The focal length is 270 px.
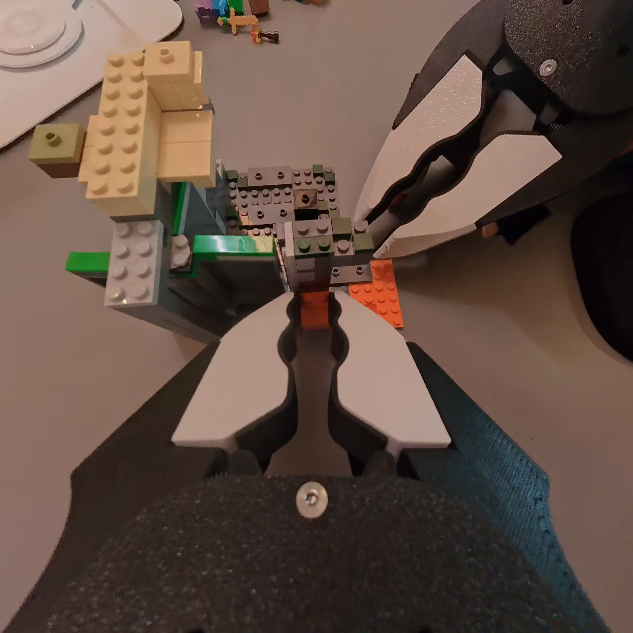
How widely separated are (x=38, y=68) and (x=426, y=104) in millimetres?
321

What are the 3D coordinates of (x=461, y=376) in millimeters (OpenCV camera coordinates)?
(91, 38, 167)

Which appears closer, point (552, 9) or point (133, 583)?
point (133, 583)

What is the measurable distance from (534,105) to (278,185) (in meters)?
0.148

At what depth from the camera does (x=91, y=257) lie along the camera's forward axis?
10.1cm

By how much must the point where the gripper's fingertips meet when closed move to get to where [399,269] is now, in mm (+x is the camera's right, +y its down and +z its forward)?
(59, -24, 43)

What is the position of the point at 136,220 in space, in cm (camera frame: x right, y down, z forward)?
(-6.6, -3.5, 9.7)

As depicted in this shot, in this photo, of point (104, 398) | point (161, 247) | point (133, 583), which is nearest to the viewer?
point (133, 583)

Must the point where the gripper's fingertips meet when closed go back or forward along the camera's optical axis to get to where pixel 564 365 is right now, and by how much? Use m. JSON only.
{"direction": "forward", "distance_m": 0.026}

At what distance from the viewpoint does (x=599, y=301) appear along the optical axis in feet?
0.567

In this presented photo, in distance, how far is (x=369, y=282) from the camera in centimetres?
18.1

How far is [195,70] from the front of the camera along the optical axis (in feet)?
0.327

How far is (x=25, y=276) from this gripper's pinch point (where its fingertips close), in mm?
200

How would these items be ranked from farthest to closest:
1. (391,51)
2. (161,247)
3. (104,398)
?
(391,51), (104,398), (161,247)

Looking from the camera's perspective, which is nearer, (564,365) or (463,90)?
(463,90)

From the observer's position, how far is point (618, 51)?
0.105 m

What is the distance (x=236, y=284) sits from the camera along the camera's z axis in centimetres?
13.7

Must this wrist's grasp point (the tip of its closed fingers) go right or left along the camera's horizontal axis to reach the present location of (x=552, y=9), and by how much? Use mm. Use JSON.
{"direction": "right", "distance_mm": 97}

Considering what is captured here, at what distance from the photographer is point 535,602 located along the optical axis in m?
0.038

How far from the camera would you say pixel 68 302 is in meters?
0.176

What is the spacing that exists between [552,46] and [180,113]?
0.508 ft

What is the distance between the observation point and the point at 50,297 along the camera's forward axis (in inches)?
6.94

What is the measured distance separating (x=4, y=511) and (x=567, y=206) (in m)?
0.410

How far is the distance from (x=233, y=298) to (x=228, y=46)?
0.253 m

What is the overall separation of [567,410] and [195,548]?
21.1 centimetres

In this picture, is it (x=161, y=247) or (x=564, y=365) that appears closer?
(x=161, y=247)

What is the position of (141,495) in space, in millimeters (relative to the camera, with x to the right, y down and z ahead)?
(-35, 35, 52)
